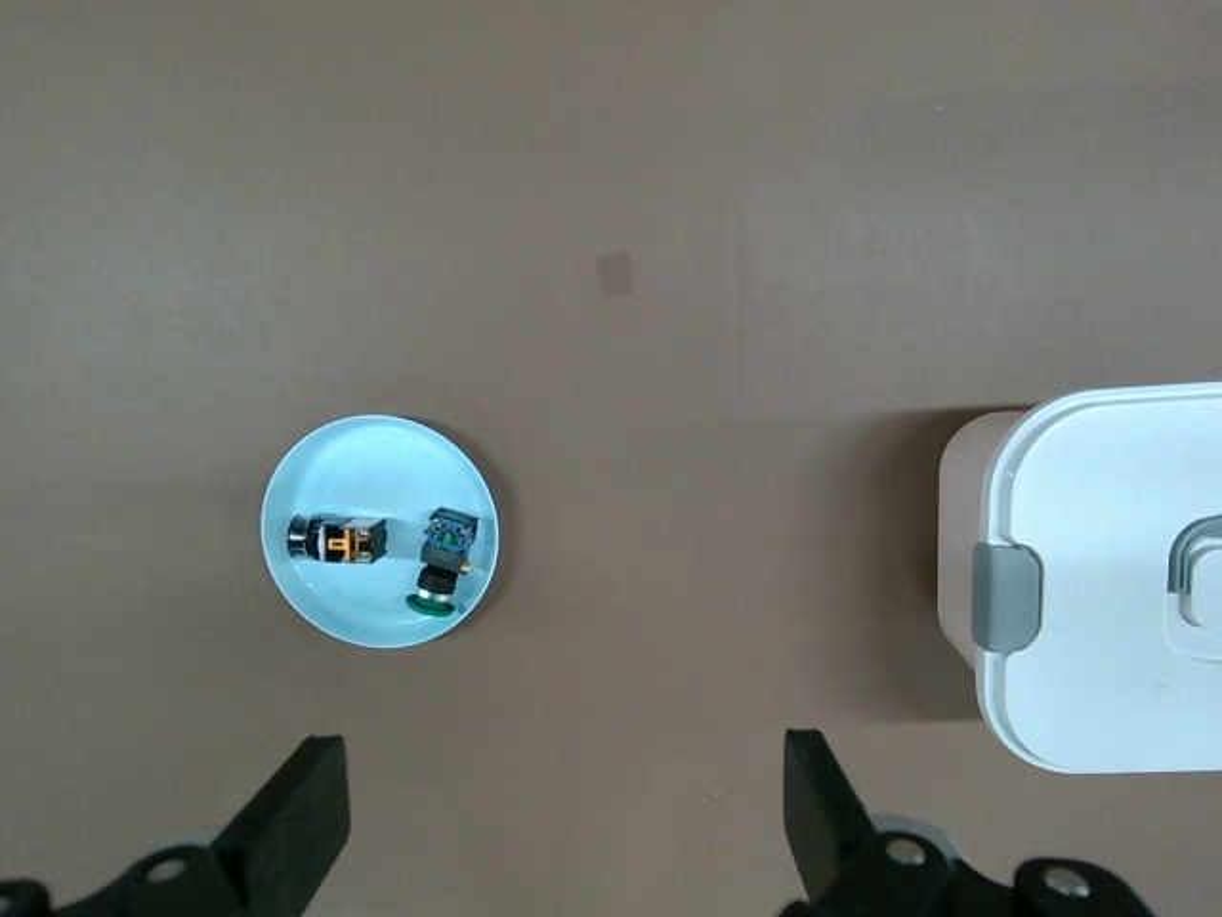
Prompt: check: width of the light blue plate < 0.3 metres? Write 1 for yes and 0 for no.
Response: 1

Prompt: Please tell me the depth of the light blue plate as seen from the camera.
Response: 0.580 metres

